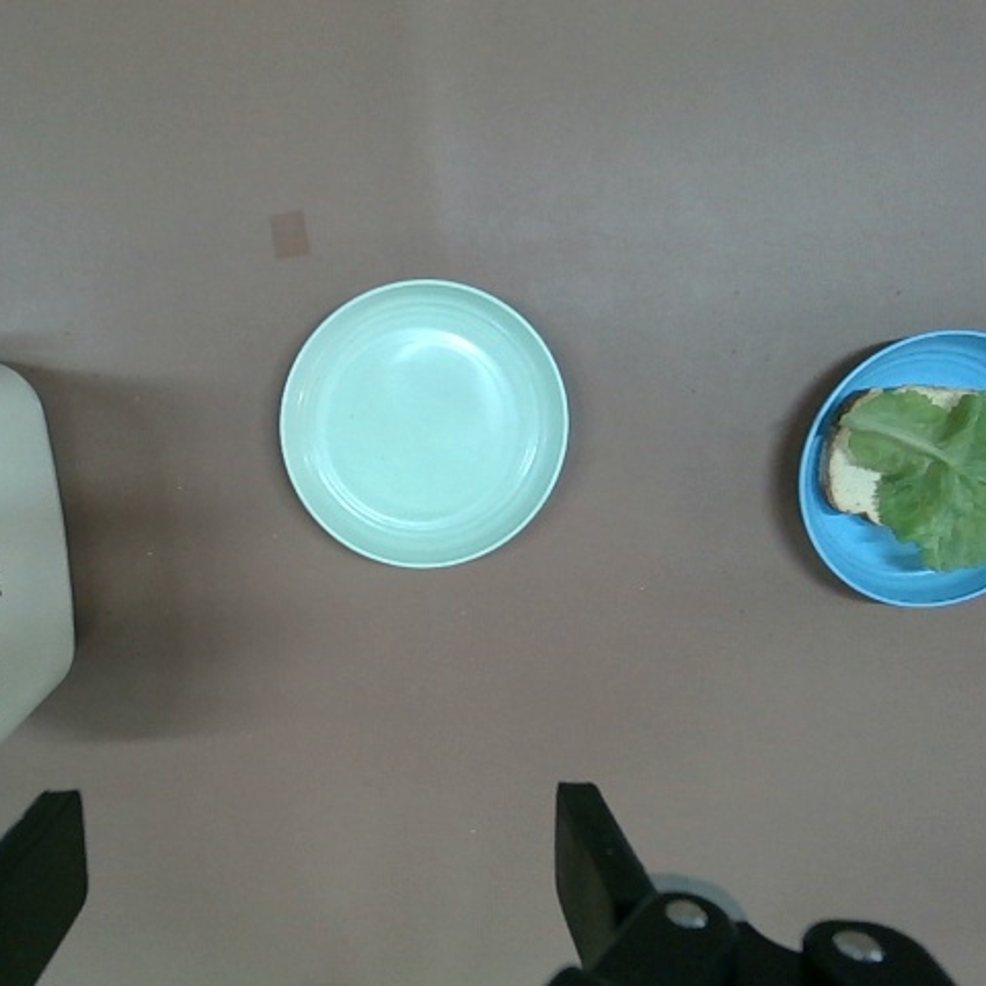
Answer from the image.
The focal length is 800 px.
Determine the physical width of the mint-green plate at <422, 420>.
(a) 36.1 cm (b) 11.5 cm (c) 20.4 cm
(c)
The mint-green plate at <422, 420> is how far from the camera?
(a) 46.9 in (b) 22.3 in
(b)
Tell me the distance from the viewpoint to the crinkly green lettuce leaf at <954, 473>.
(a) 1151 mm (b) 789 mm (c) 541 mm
(c)
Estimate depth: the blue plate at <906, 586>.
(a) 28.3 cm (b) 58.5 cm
(b)
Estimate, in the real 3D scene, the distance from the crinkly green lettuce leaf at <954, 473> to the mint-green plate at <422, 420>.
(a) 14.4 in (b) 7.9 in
(a)
